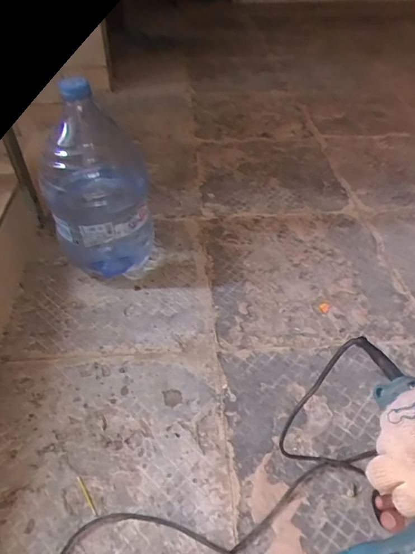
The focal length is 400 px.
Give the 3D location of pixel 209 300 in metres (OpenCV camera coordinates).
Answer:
(0.005, 0.059, 1.020)

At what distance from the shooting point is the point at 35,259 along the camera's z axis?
1.093 metres

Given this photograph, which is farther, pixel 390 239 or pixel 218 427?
pixel 390 239

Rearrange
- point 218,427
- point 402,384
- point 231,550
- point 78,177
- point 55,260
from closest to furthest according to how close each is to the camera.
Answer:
point 402,384 → point 231,550 → point 218,427 → point 78,177 → point 55,260

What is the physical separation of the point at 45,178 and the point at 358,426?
2.679ft

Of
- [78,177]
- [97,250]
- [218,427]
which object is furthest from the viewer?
[97,250]

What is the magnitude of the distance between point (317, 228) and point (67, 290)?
2.460 ft

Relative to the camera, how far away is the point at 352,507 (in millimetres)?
685

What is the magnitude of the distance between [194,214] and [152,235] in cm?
20.8

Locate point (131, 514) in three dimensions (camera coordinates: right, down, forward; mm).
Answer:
(-127, 398, 676)

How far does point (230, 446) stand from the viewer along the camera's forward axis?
75.7cm

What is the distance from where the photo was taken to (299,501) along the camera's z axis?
694mm

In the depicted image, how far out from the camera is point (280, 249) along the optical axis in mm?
1168

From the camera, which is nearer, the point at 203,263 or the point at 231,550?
the point at 231,550

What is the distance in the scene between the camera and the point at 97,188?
3.139 feet

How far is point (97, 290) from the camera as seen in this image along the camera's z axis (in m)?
1.027

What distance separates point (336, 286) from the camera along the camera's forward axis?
105.8cm

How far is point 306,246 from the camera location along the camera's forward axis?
117.7cm

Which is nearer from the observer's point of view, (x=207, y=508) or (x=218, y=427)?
(x=207, y=508)

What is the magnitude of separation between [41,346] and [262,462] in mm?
538

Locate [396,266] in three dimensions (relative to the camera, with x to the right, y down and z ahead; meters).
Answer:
(0.524, -0.029, 1.115)

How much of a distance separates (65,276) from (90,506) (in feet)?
1.917

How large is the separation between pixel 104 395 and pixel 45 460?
15.4 centimetres
